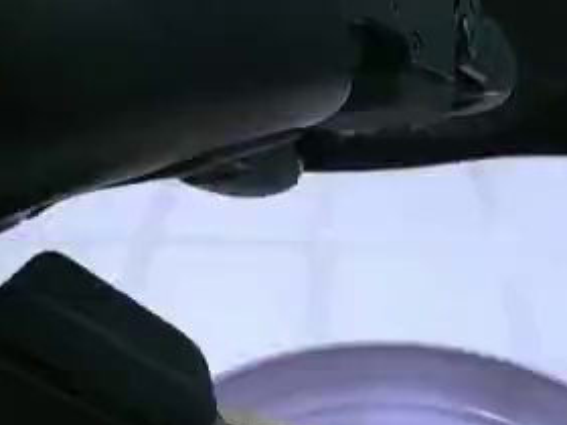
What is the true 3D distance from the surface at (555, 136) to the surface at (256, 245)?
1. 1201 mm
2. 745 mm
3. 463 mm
3
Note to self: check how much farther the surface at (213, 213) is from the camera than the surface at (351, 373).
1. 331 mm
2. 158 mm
2
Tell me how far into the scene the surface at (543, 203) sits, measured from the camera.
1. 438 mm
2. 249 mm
1
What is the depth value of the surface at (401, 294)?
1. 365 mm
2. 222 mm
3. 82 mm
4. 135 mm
1
